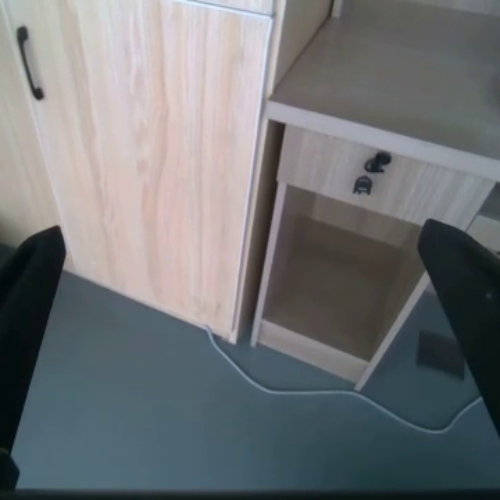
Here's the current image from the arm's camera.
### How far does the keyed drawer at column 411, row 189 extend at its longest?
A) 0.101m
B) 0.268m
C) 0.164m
B

